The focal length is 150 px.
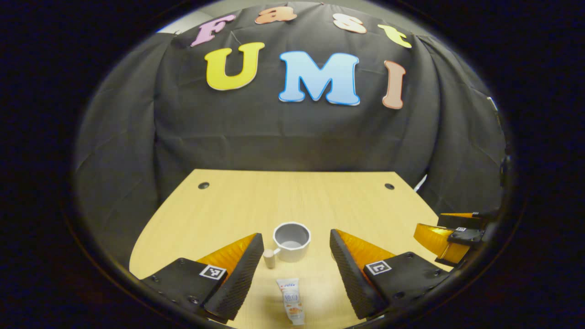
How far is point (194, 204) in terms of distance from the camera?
505mm

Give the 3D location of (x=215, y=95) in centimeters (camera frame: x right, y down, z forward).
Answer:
(-42.5, -45.7, 63.7)

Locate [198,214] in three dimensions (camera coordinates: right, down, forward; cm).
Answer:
(-36.0, 20.2, 45.1)

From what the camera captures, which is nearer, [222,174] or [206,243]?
[206,243]

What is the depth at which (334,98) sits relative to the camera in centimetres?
64.6

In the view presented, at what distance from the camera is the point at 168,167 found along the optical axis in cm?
79.9

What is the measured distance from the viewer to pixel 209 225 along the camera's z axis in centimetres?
40.8

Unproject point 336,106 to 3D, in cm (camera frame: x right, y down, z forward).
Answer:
(23.1, -36.4, 67.0)

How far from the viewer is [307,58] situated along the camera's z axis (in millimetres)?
544

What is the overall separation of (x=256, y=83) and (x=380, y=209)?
0.888m

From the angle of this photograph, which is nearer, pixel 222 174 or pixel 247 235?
pixel 247 235

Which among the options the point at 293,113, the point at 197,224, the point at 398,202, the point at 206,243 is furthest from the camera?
the point at 293,113

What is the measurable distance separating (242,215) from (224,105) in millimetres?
636

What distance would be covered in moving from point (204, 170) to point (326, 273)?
0.870 m

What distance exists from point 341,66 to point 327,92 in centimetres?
20.1

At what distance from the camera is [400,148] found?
75.0cm

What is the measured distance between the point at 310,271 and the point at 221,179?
637mm

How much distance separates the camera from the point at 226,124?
709 millimetres

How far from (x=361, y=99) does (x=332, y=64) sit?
0.271 m

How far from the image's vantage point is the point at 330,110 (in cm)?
68.1

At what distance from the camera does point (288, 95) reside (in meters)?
0.647

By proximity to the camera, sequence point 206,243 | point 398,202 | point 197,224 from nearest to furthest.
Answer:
point 206,243
point 197,224
point 398,202

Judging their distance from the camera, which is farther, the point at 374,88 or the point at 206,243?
the point at 374,88
